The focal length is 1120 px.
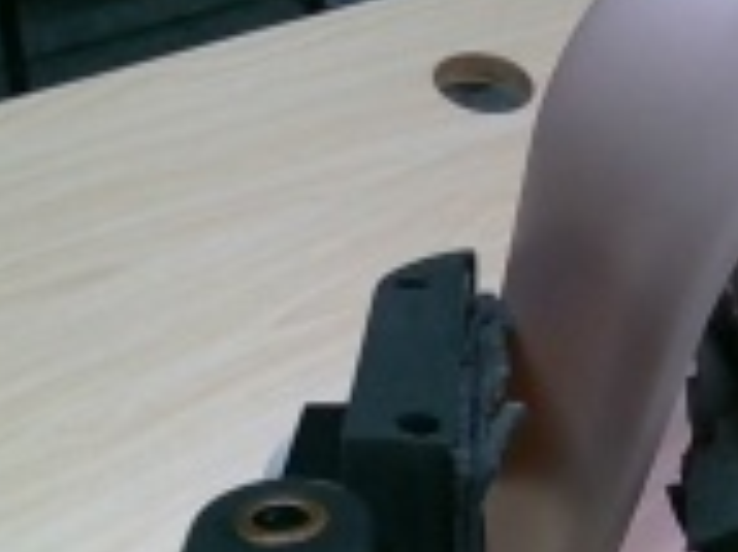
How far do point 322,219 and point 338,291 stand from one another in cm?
4.2

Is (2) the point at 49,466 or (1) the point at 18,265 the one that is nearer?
(2) the point at 49,466

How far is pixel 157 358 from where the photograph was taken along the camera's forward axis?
1.328ft

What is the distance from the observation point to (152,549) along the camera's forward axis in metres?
0.352

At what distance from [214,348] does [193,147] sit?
0.375ft

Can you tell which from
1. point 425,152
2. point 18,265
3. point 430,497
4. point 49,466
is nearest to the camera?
point 430,497

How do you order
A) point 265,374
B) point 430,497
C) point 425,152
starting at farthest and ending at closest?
point 425,152 > point 265,374 > point 430,497

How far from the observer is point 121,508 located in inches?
14.22

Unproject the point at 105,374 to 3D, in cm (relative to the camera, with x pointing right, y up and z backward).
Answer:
(-9.0, -3.4, -39.8)

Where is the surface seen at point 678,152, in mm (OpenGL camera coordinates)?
(22, 9, -77)

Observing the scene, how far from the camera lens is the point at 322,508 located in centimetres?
6.9

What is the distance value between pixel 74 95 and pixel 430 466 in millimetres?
461

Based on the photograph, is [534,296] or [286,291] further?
[286,291]

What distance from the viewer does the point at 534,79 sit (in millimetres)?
549

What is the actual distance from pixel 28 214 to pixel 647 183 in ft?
1.321

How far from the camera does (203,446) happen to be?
1.248 ft

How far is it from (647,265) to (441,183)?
0.410 meters

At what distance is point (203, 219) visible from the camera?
0.459 metres

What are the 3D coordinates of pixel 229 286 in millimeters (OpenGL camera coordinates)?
(-51, -4, -434)

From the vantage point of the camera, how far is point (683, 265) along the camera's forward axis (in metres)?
0.076

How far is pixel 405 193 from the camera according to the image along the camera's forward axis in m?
0.479

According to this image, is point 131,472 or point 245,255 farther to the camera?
point 245,255

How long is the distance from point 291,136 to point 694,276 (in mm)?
433
